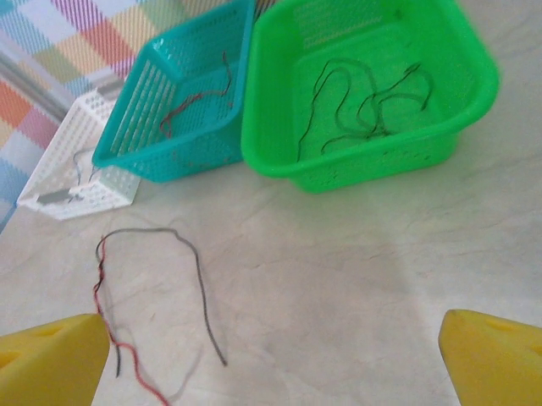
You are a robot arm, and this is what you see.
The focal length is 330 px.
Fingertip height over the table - 26 centimetres.
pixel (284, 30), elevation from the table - 6 centimetres.
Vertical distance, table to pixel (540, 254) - 0 centimetres.
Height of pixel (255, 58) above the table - 10 centimetres.
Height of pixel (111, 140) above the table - 10 centimetres.
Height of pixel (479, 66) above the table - 10 centimetres.
